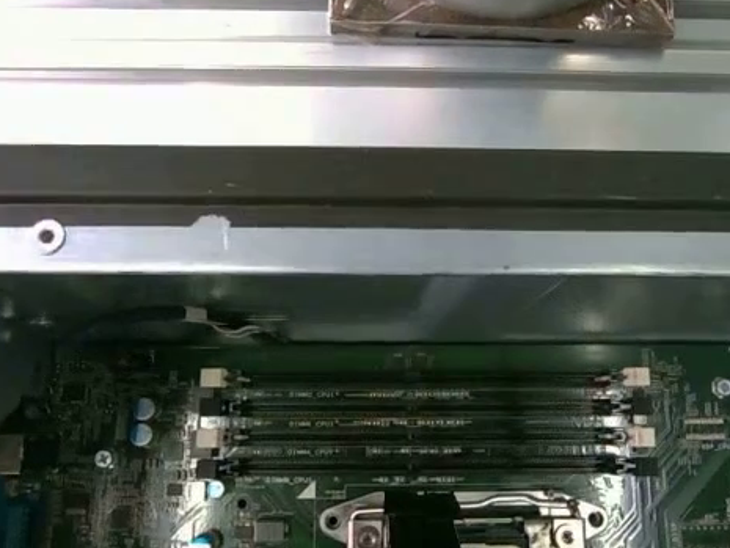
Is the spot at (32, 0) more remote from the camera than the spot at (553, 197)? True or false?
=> true
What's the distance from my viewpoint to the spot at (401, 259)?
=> Relative to the camera, the spot at (401, 259) sits at a depth of 8.8 centimeters.
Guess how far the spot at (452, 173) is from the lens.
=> The depth of the spot at (452, 173) is 8.9 centimeters.
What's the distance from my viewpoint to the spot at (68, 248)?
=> The depth at the spot at (68, 248) is 8.9 centimeters.
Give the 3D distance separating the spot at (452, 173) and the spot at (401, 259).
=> Between the spot at (452, 173) and the spot at (401, 259), the distance is 1.5 centimeters.
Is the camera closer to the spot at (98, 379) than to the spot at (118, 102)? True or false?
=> true
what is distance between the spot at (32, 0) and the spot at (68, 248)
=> The distance of the spot at (32, 0) from the spot at (68, 248) is about 26.1 centimeters.
